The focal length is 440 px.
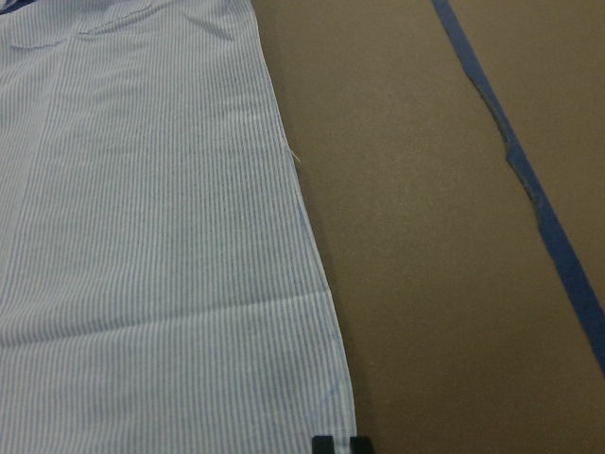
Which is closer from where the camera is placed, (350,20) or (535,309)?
(535,309)

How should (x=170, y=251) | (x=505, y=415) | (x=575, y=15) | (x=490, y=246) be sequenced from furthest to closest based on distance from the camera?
(x=575, y=15) → (x=170, y=251) → (x=490, y=246) → (x=505, y=415)

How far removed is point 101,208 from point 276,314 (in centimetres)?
11.9

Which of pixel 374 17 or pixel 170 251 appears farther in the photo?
pixel 374 17

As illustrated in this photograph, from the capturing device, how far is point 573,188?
202 millimetres

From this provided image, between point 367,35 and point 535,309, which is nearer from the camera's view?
point 535,309

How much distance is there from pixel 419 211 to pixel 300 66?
0.419 feet

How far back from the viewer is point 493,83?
9.54 inches

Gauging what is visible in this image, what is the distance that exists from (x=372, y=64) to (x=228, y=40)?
101 millimetres

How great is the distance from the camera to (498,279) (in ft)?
0.61

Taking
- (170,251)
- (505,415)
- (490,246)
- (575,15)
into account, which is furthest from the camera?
(575,15)

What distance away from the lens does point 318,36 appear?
287 millimetres

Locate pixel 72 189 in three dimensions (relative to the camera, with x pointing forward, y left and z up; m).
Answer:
(0.248, 0.131, 0.020)

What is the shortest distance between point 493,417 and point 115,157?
23.1 cm

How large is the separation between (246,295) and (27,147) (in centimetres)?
18.3

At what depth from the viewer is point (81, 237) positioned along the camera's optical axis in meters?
0.23

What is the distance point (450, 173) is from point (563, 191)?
5.1cm

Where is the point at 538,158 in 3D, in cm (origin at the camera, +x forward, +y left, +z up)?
(21.3, -11.4, 3.3)

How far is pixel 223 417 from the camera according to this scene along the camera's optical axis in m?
0.17

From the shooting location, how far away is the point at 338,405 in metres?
0.17

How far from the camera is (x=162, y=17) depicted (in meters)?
0.32

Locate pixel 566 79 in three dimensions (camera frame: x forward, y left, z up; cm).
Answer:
(23.6, -14.2, 7.9)

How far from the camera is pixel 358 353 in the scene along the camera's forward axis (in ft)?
0.58
